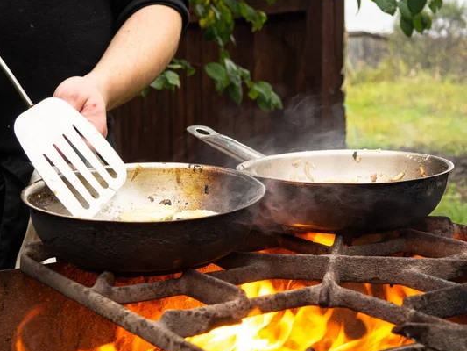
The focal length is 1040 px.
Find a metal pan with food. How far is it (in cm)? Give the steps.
Location: (340, 187)
Edge pixels: (187, 129), (442, 195)
Apparent size = √((442 − 187)² + (195 − 129)²) = 263 px
Actual size ≈ 32.8 cm
Distance = focal length × actual size ÷ apparent size = 1040 × 32.8 ÷ 263 = 129.7 cm
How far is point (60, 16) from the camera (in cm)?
153.6
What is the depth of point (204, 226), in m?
1.135
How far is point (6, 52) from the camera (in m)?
1.507
